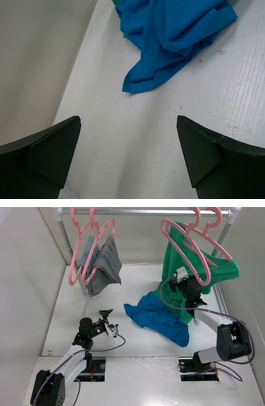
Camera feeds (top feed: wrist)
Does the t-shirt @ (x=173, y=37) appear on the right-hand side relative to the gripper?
Yes

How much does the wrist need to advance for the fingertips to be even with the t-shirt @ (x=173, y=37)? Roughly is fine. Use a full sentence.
The t-shirt @ (x=173, y=37) lies ahead of the gripper tips, along the gripper axis, by 11 cm.

